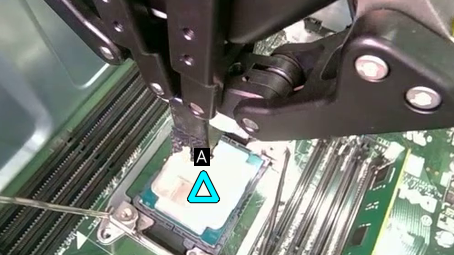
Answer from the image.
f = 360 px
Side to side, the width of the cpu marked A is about 4.3 cm.
